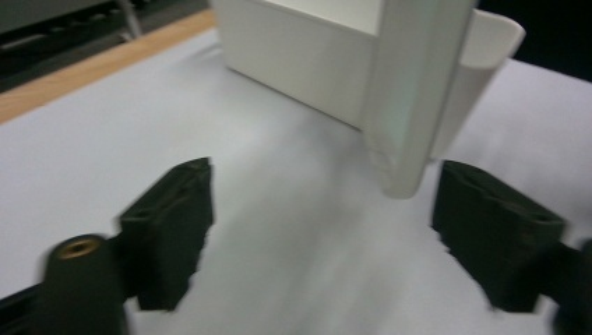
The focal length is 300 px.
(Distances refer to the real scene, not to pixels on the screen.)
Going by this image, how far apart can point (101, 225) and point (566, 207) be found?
35.3 centimetres

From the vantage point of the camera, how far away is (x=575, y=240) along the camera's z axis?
21.6cm

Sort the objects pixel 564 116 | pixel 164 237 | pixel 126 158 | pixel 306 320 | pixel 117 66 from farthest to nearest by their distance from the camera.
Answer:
pixel 117 66 → pixel 564 116 → pixel 126 158 → pixel 306 320 → pixel 164 237

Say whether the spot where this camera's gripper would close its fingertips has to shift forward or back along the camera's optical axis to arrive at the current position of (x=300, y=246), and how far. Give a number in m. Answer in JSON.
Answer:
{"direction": "forward", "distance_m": 0.096}

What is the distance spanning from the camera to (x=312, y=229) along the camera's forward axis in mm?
217

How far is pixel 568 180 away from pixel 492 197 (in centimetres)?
25.7

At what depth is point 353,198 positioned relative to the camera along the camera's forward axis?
0.24 meters

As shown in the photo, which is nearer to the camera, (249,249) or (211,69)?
(249,249)

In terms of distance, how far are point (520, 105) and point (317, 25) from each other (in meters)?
0.25

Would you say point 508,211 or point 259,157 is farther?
point 259,157

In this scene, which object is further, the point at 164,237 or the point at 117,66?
the point at 117,66

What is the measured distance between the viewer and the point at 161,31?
0.46m

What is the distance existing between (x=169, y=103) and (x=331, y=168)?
0.18 m

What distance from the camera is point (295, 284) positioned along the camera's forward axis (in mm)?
190

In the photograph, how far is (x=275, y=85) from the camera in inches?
12.44

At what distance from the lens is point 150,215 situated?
0.07m

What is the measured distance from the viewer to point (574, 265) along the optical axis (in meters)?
0.06

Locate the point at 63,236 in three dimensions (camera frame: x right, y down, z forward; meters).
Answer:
(-0.161, 0.048, 0.208)

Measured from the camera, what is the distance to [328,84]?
0.27 metres

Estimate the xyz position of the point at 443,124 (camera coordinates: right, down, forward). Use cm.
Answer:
(11.2, -3.2, 22.8)

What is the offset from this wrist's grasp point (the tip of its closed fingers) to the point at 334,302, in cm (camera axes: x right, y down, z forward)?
(1.3, 7.6, 7.1)

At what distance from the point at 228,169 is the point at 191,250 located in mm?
177

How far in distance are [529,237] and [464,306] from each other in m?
0.15

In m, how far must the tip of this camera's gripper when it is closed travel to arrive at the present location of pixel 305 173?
0.14

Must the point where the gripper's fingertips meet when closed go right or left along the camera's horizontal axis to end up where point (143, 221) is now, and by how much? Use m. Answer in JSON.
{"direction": "left", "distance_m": 0.043}

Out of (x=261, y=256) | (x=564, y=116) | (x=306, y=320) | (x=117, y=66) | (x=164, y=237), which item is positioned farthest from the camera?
(x=117, y=66)

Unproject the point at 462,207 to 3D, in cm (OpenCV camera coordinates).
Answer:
(4.7, 1.1, 8.4)
